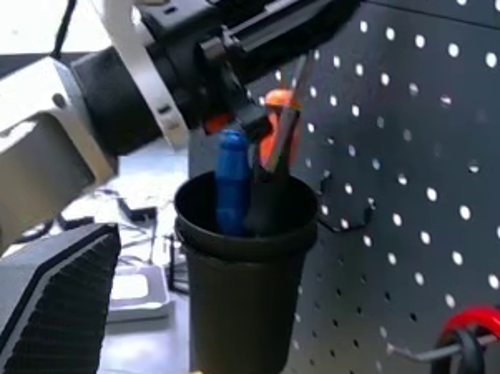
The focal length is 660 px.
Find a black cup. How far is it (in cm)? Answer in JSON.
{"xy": [243, 285], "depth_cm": 34.2}
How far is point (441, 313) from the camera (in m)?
0.311
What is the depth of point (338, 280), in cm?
39.9
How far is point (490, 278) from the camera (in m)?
0.278
